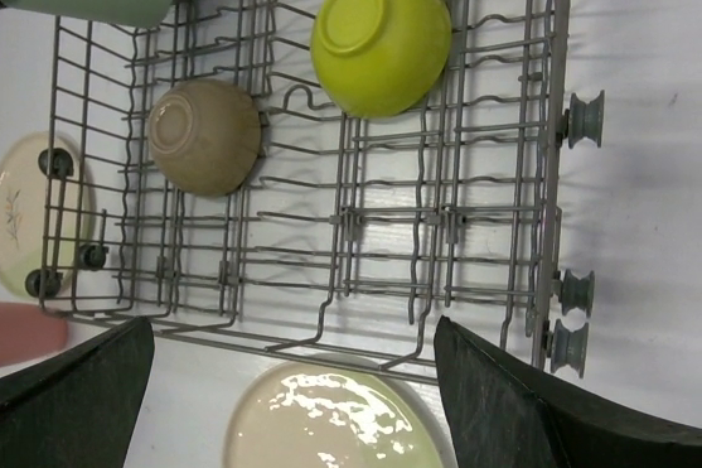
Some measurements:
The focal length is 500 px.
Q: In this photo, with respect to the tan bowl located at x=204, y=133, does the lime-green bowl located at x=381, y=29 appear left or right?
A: right
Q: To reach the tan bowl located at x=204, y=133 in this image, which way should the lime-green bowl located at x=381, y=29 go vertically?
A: down
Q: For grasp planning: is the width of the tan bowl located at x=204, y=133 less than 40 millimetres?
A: nope
